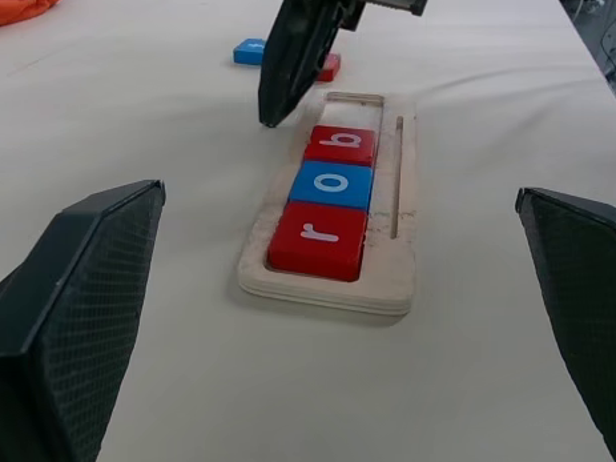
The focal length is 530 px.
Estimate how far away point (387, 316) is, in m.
0.167
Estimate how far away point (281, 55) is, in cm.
25.3
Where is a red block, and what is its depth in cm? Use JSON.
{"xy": [318, 240], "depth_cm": 17.9}
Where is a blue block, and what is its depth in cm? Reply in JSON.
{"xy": [323, 183], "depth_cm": 21.1}
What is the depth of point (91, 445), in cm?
6.9
